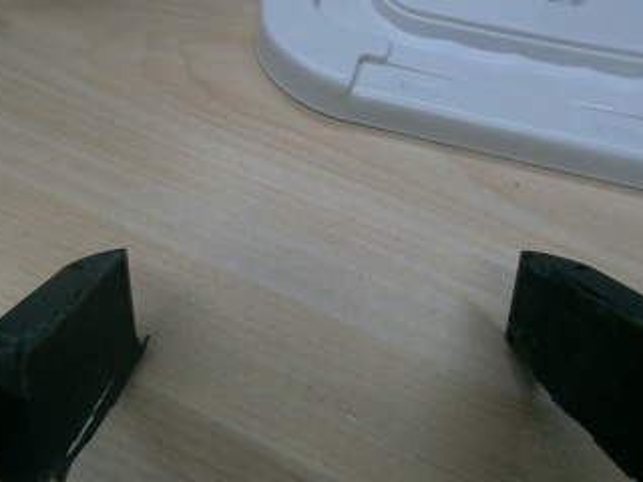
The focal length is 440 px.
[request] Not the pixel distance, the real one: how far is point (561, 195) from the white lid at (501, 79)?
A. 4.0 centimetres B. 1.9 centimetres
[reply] A. 4.0 centimetres
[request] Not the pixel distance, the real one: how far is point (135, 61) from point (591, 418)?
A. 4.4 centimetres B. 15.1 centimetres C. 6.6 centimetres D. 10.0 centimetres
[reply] B. 15.1 centimetres
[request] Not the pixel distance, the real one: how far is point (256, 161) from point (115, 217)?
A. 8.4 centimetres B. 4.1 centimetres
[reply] B. 4.1 centimetres
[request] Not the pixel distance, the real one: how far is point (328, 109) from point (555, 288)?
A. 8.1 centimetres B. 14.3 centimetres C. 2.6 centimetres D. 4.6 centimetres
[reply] A. 8.1 centimetres
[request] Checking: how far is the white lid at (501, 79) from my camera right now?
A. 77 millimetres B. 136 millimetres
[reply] B. 136 millimetres
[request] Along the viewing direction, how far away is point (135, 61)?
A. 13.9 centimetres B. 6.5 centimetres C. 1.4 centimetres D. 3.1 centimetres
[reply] A. 13.9 centimetres
